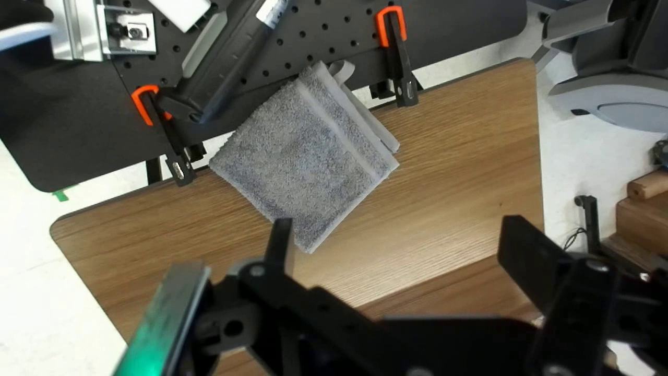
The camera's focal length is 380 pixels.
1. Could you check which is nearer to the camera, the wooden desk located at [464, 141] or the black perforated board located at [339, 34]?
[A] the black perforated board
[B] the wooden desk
A
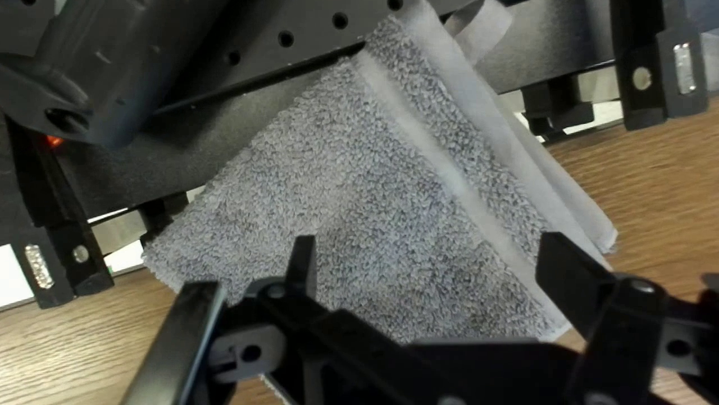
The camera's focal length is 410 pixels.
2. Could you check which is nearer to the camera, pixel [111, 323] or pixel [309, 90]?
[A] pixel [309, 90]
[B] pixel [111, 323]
A
